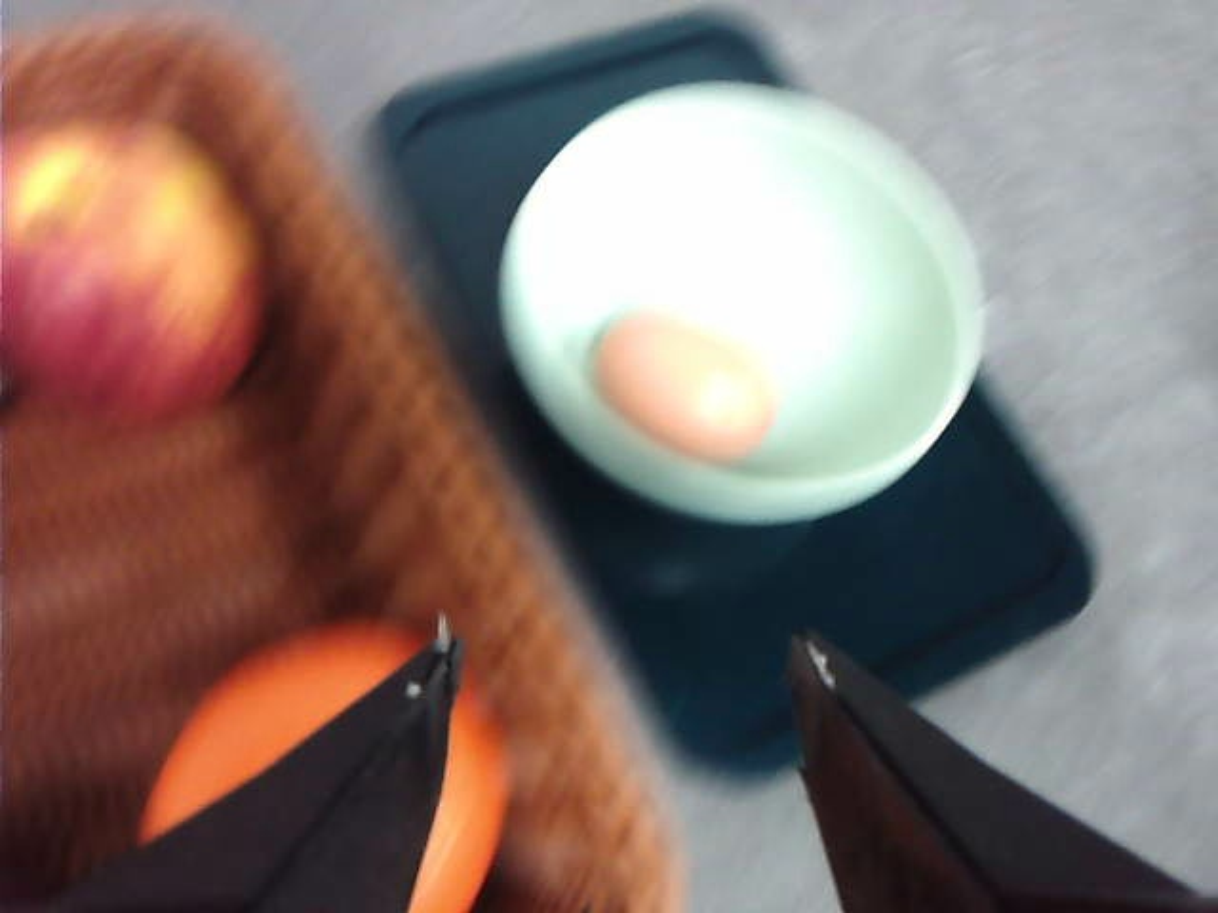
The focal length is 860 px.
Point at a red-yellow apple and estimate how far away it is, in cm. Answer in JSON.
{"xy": [134, 290], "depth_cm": 20.7}
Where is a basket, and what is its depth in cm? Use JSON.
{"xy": [339, 489], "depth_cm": 25.9}
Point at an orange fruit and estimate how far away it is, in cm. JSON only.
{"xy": [294, 685], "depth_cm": 19.1}
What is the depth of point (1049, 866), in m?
0.07
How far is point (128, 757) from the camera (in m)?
0.23
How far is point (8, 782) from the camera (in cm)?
22.3
